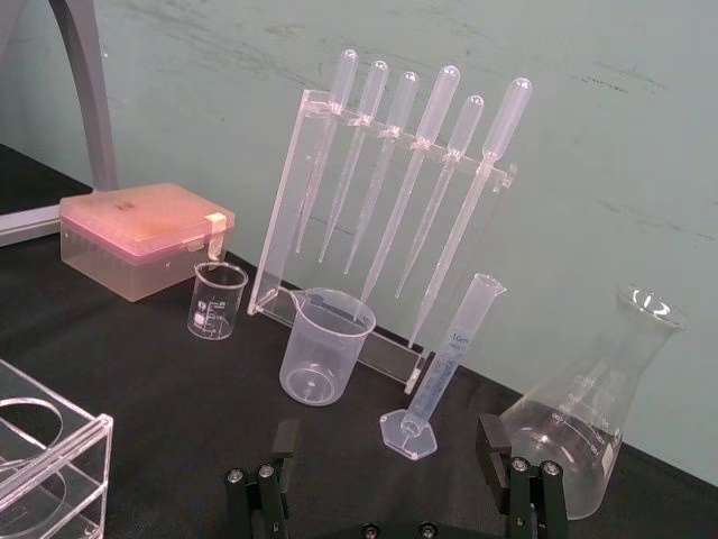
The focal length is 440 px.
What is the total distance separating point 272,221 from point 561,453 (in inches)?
11.10

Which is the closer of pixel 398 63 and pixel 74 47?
pixel 74 47

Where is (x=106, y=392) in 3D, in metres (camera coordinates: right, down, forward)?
(-0.157, 0.070, 0.267)

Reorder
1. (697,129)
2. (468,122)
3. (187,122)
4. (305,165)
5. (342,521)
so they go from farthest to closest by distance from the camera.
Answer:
(187,122) → (697,129) → (305,165) → (468,122) → (342,521)

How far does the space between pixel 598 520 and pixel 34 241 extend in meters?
0.489

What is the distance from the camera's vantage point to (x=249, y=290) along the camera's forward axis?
0.412 metres

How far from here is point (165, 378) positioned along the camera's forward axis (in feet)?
0.953

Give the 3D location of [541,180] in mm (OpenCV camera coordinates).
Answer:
(233, -126, 576)

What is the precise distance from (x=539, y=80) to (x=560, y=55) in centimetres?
3.4

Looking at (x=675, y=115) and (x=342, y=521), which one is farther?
(x=675, y=115)

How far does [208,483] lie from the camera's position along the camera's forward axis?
0.780ft

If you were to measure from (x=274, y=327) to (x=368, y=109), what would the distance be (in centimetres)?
19.1

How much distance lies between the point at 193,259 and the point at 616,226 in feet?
1.671

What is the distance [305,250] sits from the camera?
72.5 centimetres

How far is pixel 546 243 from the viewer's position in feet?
1.966

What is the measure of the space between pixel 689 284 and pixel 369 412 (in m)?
0.483

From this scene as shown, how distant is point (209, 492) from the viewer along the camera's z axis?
0.234m

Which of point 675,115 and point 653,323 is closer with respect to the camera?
point 653,323

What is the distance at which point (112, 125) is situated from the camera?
2.558 ft

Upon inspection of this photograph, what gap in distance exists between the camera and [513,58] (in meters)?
0.543

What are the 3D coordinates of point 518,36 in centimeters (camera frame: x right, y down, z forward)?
(18.9, -29.3, 53.4)

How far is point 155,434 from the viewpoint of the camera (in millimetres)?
253

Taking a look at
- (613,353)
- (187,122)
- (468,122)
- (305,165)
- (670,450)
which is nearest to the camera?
(613,353)
